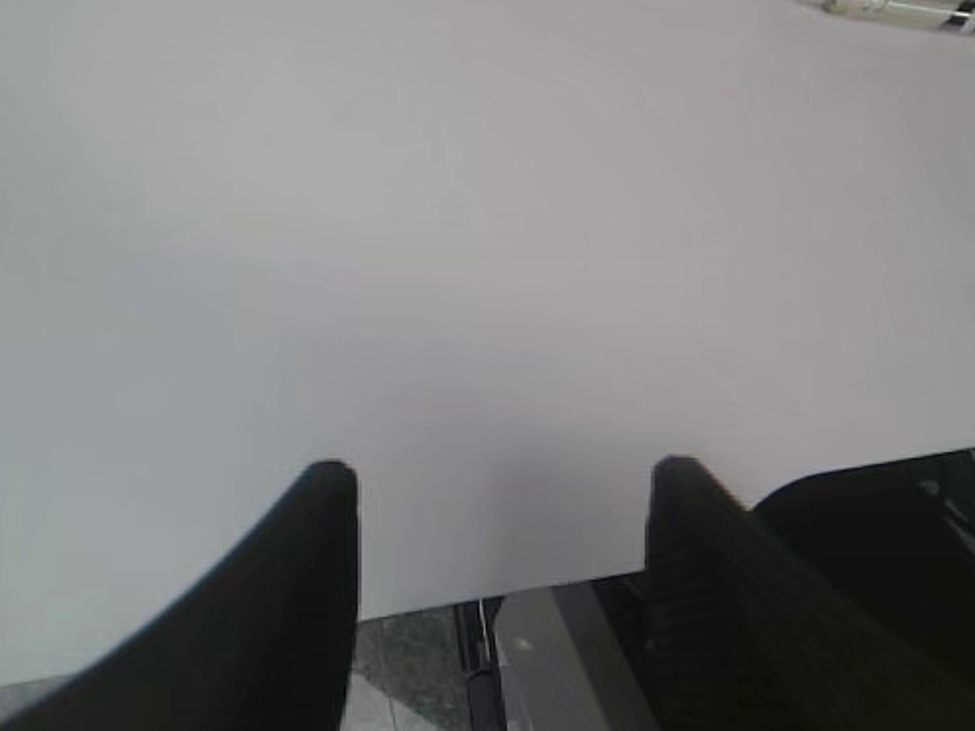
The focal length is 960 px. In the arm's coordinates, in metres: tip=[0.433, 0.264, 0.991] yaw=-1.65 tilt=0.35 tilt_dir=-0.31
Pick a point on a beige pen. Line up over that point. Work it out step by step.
Beige pen: pixel (958, 16)
Where the gripper would land: (445, 343)
Gap right in the image ~ 0.182 m
Gap up in the image ~ 0.118 m
Image right, in the arm's axes = (cos(yaw), sin(yaw)) = (cos(-1.65), sin(-1.65)) = (-0.079, -0.997)
Image up, in the arm's axes = (-sin(yaw), cos(yaw)) = (0.997, -0.079)
Move = gap right * image right + gap up * image up = 0.182 * (-0.079, -0.997) + 0.118 * (0.997, -0.079) = (0.103, -0.191) m
Goal = tip + move = (0.433, 0.264) + (0.103, -0.191) = (0.536, 0.073) m
Distance to move = sqrt(0.103**2 + (-0.191)**2) = 0.217 m
Lined up to begin with (within 0.02 m)? 0.217 >= 0.02, so no
